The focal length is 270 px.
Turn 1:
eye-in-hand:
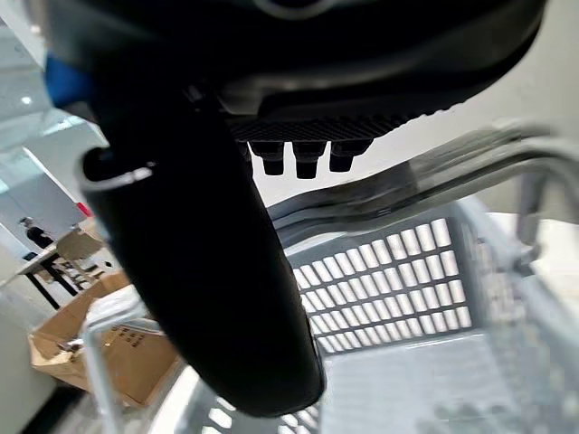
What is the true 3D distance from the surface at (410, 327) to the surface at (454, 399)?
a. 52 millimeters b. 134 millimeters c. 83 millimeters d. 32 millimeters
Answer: c
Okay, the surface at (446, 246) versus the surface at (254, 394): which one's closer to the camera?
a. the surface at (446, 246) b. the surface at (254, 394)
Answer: b
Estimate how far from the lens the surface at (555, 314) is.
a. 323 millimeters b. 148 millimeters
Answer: b
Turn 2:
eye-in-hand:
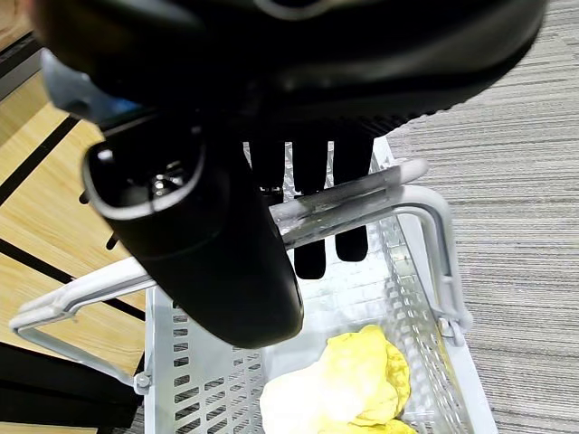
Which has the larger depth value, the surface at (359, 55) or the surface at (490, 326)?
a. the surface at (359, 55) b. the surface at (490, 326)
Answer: b
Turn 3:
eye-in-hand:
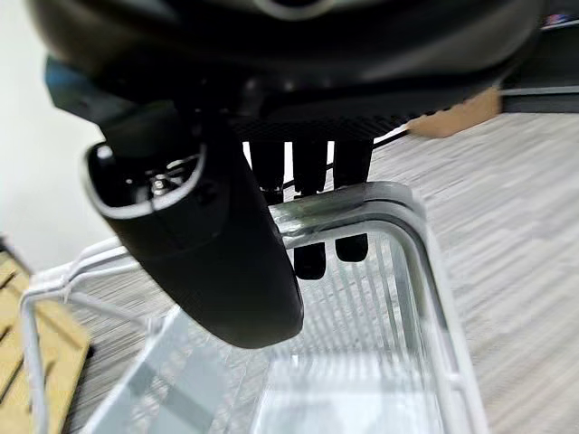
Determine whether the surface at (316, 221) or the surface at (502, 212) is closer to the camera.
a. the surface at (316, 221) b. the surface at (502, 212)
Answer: a
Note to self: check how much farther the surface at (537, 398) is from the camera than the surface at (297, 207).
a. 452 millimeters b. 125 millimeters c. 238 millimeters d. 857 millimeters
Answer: a
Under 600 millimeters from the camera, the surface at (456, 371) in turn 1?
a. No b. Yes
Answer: b
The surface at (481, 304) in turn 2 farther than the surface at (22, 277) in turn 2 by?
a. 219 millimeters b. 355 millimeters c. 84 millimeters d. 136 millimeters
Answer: d
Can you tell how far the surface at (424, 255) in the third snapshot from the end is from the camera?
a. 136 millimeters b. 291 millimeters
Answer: b
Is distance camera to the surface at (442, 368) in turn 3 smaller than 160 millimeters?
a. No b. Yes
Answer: b
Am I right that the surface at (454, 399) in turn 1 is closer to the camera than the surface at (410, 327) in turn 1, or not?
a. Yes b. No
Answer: a
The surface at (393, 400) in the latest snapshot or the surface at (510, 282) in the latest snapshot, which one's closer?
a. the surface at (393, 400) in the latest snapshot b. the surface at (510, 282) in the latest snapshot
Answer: a
